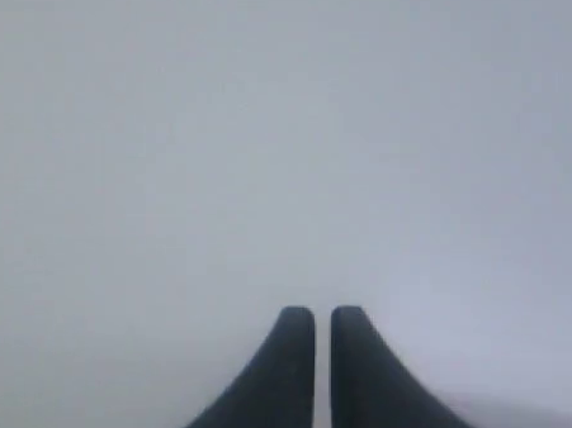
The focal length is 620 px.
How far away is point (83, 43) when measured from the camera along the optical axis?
50.2cm

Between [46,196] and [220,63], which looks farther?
[46,196]

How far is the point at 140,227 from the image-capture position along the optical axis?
586 millimetres

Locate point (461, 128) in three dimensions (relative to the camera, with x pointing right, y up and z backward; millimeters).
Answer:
(137, 67, -480)

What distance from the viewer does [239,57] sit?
49.2 centimetres

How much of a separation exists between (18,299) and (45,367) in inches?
3.02

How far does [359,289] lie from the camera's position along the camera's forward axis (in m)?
0.571

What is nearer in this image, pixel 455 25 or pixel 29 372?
pixel 455 25

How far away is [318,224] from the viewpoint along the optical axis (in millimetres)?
551

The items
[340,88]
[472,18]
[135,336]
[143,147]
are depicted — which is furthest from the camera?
[135,336]

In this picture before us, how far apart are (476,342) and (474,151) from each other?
190 mm

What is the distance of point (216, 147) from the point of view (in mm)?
530

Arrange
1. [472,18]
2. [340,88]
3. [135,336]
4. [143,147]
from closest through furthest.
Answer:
1. [472,18]
2. [340,88]
3. [143,147]
4. [135,336]

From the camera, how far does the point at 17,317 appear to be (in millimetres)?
652

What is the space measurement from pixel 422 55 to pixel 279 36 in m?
0.110

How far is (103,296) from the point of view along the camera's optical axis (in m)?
0.640

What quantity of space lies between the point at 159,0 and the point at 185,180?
150mm

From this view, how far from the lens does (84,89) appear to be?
1.700 feet

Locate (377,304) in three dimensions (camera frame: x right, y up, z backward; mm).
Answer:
(85, -84, -574)

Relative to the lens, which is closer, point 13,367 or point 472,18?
point 472,18

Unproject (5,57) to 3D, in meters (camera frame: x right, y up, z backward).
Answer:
(-0.221, 0.124, -0.512)

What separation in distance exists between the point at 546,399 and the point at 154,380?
1.262 ft
